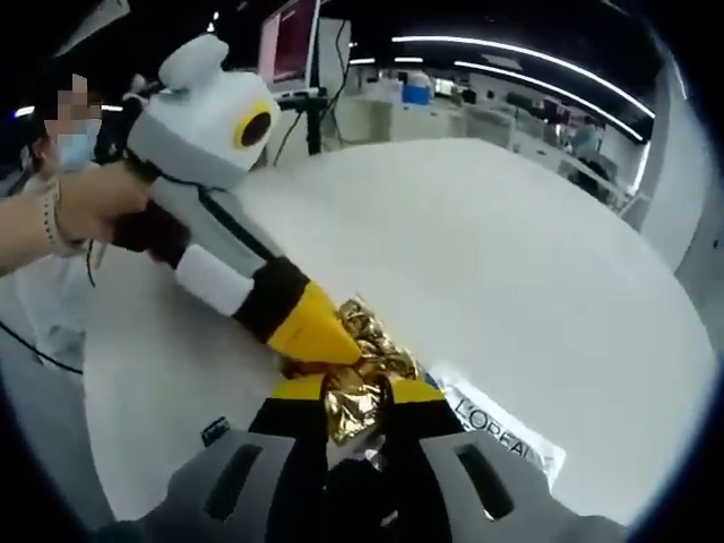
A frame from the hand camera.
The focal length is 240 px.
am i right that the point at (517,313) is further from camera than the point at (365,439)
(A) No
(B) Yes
B
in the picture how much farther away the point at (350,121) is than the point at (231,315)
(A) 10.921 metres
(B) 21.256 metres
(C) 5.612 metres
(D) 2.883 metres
D
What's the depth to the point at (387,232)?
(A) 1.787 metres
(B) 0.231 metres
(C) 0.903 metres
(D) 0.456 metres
B
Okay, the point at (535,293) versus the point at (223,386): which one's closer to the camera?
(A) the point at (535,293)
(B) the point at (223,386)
B
